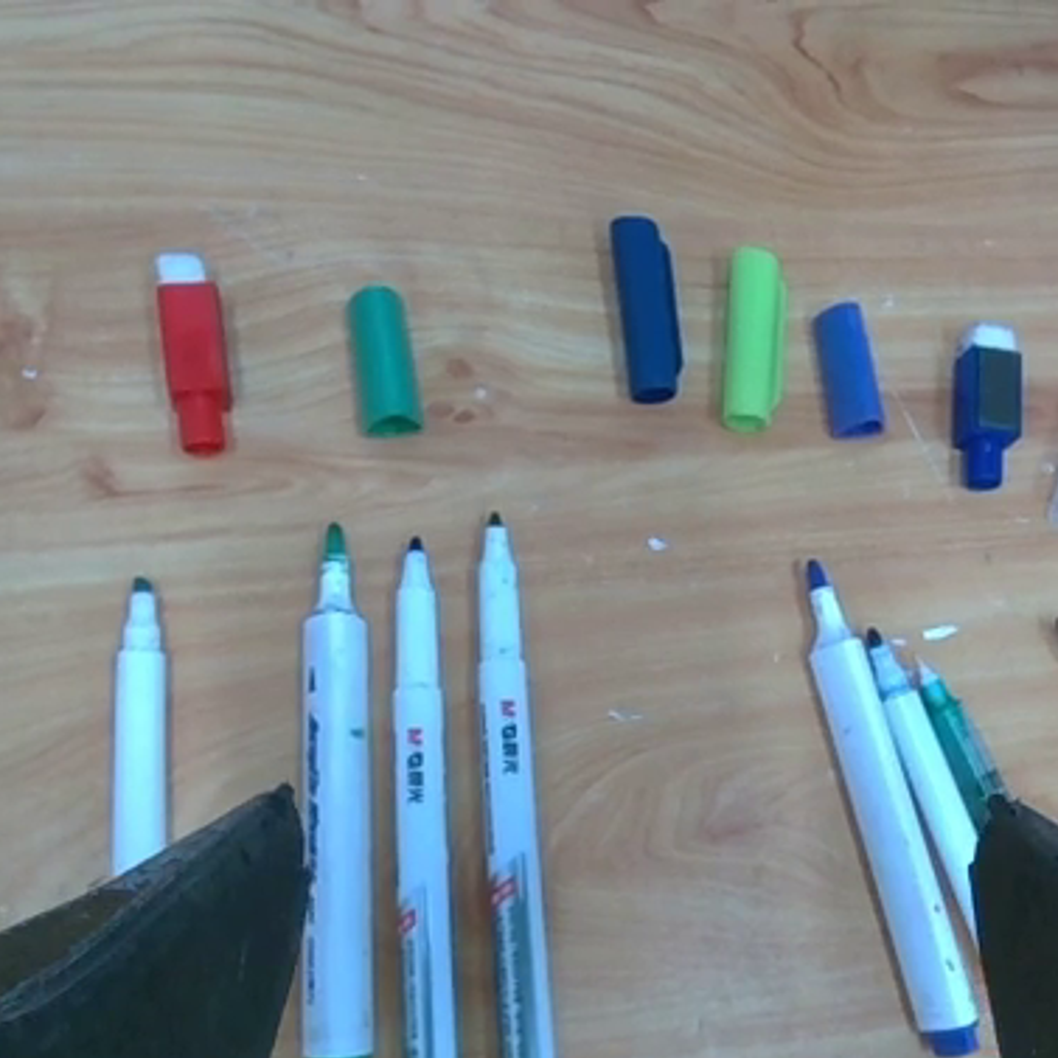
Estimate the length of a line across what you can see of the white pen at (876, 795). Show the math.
Real span ≈ 11.1 cm
Opposite edges: (805, 569), (959, 1054)
Apparent span = √((959 − 805)² + (1054 − 569)²) = 509 px
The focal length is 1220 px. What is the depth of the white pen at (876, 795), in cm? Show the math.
Depth = focal length × real span ÷ apparent span = 1220 × 11.1 ÷ 509 = 26.6 cm
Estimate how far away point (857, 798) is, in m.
0.268
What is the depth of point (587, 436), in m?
0.274
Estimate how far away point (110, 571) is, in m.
0.243
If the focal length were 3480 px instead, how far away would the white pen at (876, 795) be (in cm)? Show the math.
Depth = focal length × real span ÷ apparent span = 3480 × 11.1 ÷ 509 = 75.9 cm
